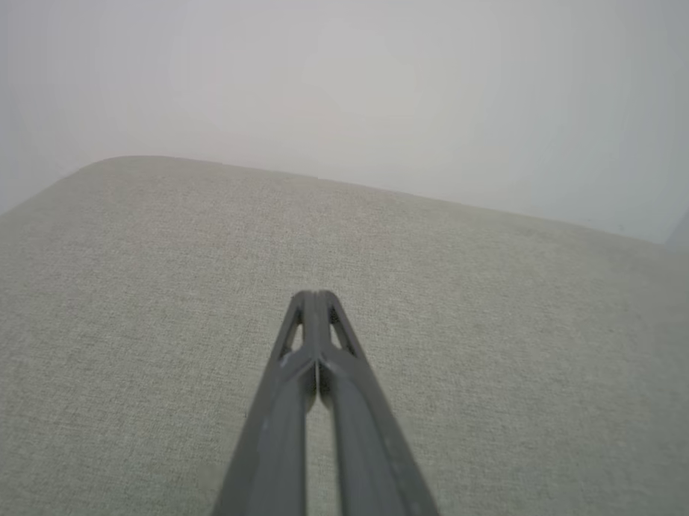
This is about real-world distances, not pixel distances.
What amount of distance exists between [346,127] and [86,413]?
0.595 meters

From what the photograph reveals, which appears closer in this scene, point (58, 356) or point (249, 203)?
point (58, 356)

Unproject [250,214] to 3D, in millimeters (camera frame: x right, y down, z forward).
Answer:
(-97, -46, 380)

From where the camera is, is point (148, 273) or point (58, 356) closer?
point (58, 356)

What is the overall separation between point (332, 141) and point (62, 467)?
616mm

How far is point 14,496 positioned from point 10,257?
0.205 m

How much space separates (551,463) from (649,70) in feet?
2.298

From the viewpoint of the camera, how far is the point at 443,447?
213 millimetres

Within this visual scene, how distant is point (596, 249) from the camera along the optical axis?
1.509 ft

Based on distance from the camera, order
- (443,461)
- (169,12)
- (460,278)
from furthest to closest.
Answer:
(169,12)
(460,278)
(443,461)

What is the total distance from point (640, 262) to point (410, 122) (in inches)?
15.78

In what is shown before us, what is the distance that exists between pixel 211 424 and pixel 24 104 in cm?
78.6

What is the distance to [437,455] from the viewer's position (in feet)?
0.687

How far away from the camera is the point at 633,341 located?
31.4 cm

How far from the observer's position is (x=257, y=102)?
642mm

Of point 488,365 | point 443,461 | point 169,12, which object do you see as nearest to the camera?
point 443,461

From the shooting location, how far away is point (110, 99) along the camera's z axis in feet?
2.100

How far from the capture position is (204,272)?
0.952 feet

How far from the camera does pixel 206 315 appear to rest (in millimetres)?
254

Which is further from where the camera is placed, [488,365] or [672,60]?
[672,60]

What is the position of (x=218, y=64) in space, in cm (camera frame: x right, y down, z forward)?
(-20.9, -32.5, 60.8)

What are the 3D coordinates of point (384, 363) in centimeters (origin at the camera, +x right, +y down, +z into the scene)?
(2.7, 7.1, 24.8)

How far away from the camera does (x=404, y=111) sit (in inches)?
25.71
